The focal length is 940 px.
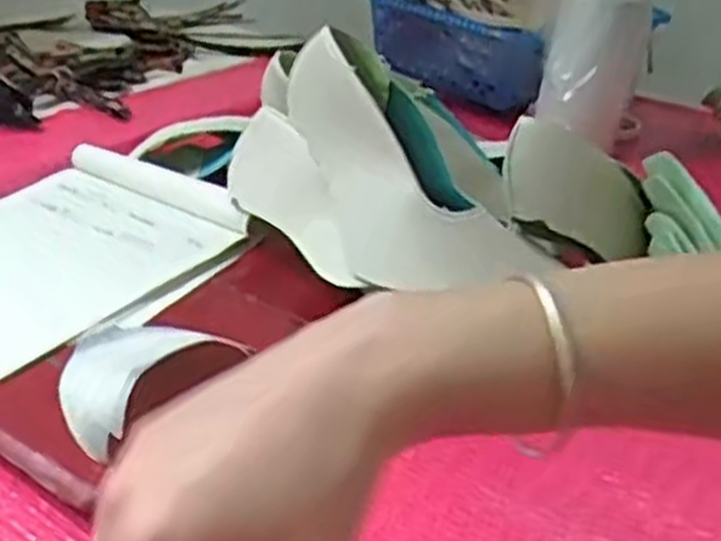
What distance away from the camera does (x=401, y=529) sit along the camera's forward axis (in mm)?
508

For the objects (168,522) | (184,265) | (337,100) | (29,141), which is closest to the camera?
(168,522)

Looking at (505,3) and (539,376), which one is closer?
(539,376)

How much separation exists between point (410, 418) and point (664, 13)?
1142 millimetres

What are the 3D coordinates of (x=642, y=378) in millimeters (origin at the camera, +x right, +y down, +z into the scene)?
(82, 31, 281)

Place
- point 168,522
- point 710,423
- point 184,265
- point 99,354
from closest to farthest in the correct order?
point 168,522, point 710,423, point 99,354, point 184,265

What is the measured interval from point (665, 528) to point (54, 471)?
0.336 metres

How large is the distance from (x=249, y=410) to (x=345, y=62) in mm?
430

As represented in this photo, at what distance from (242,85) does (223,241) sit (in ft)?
1.366

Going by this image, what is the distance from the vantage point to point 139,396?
0.507 meters

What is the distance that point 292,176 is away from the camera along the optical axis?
0.698 metres

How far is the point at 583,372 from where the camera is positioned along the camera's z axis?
272mm

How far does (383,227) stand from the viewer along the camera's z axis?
627 millimetres

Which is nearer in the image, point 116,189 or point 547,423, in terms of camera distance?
point 547,423

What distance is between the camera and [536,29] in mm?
1126

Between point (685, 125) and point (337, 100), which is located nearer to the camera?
point (337, 100)

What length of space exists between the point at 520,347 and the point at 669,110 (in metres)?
1.043

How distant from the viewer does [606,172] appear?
757 millimetres

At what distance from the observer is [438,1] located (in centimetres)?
113.4

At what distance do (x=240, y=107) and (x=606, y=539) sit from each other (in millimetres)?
665

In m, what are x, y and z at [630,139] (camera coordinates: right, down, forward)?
(0.334, -0.163, 1.204)

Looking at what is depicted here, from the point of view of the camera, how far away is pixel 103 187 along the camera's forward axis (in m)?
0.795

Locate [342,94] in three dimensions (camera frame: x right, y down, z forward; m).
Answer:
(-0.013, -0.121, 0.650)
